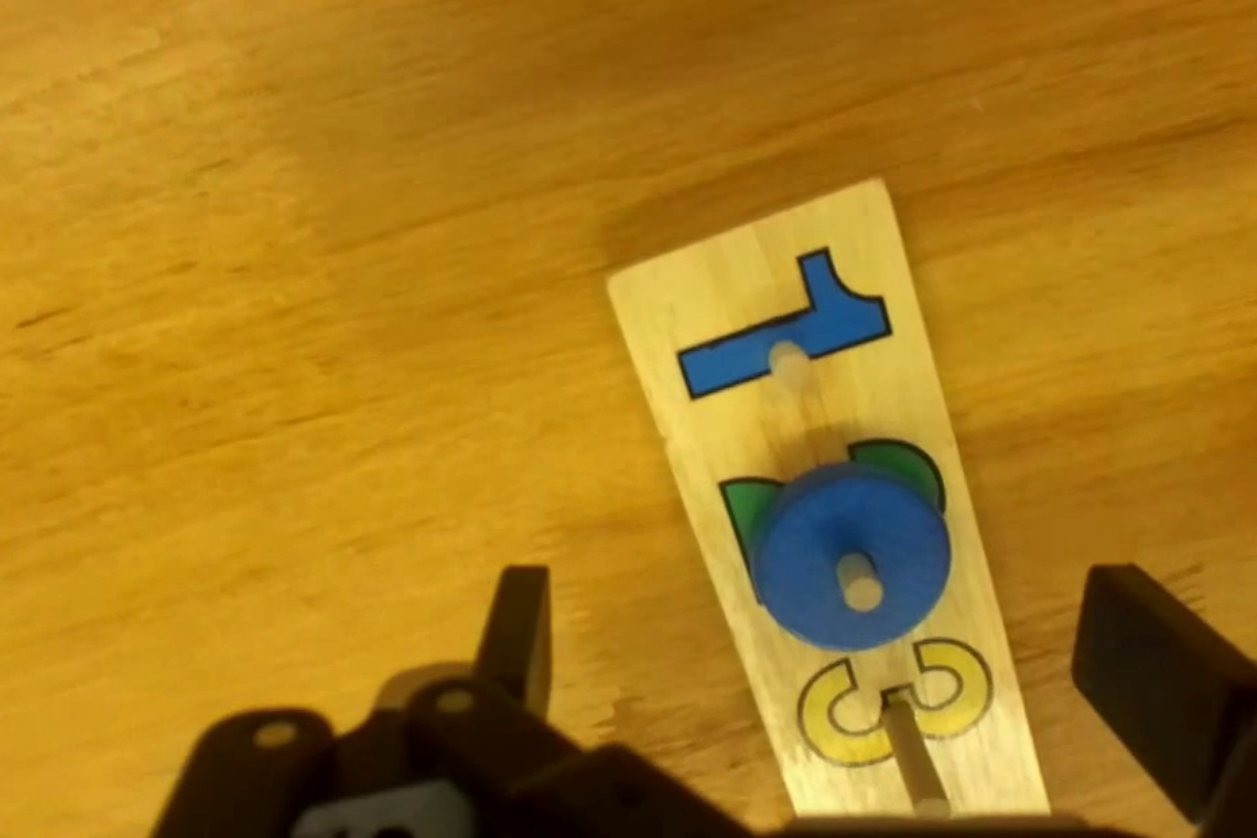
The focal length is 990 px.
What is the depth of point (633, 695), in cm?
22.1
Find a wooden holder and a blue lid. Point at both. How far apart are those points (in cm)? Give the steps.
Wooden holder: at (748, 261), depth ≈ 18.2 cm
Blue lid: at (802, 575), depth ≈ 19.0 cm
Difference across the image ≈ 6.0 cm
Depth difference = 19.0 - 18.2 = 0.8 cm
Distance = √(difference across the image² + depth difference²) = √(6.0² + 0.8²) = 6.1 cm
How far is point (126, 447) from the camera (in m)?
0.204
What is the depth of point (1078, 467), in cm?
20.0
